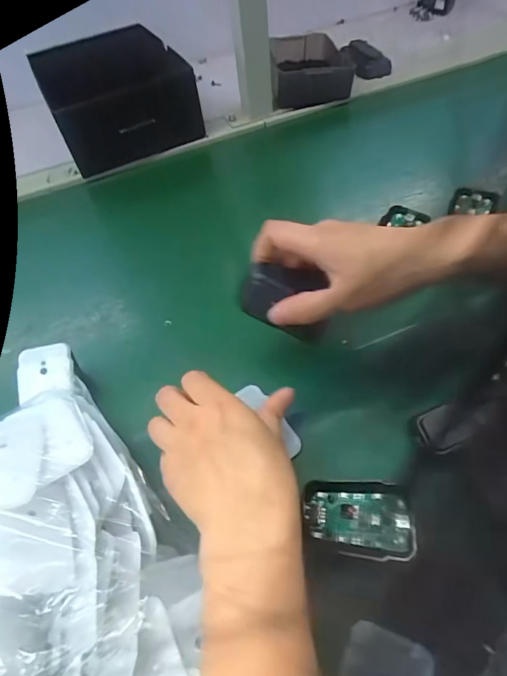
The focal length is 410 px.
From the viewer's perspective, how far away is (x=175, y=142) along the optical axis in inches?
22.04

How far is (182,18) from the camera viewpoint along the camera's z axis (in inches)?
30.69

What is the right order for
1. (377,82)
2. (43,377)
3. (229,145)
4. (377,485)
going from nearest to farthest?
(377,485), (43,377), (229,145), (377,82)

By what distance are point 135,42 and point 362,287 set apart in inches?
21.98

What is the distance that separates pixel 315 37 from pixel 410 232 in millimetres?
532

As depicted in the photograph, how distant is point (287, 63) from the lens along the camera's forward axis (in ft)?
2.216

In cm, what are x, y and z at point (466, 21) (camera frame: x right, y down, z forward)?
(37.8, -56.2, 72.1)

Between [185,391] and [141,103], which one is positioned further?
[141,103]

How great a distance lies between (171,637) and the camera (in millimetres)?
218

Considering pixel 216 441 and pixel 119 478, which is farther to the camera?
pixel 119 478

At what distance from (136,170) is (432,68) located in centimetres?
57.9

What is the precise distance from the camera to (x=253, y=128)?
58.8 centimetres

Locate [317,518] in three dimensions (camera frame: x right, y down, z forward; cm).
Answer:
(4.2, 11.8, 26.5)

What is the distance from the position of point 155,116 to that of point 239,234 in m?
0.270

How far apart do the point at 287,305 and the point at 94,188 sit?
41.3cm

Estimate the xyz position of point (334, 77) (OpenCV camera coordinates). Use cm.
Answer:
(11.7, -37.7, 58.7)

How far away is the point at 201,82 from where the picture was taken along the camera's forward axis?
69.4 centimetres

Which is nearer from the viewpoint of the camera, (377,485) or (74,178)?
(377,485)

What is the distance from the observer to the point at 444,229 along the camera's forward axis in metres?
0.258

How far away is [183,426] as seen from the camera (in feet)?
0.851

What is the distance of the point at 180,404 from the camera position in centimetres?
27.2

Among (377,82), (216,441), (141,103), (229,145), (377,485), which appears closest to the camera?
(216,441)
